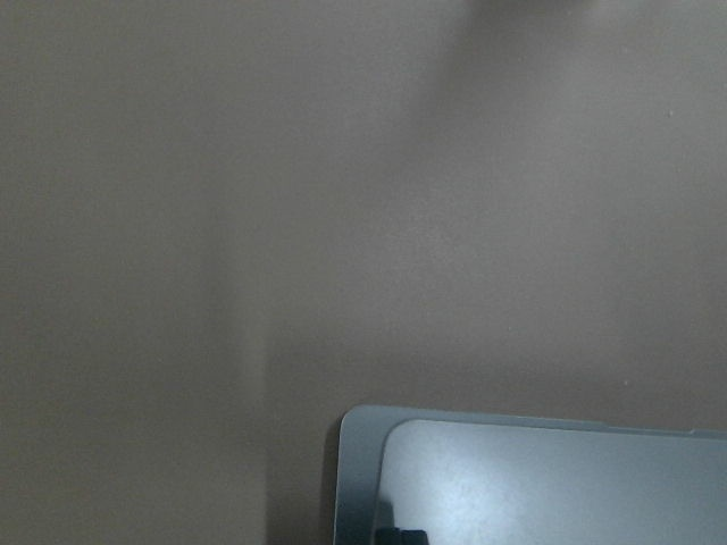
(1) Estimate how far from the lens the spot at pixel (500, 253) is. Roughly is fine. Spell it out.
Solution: Two hundred seventy-eight millimetres.
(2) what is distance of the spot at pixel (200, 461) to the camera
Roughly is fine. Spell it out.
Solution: Two hundred four millimetres.
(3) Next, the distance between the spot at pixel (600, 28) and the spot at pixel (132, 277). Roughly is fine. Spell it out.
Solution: Three hundred thirty-seven millimetres.
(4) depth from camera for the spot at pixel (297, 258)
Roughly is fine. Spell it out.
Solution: Two hundred forty millimetres.
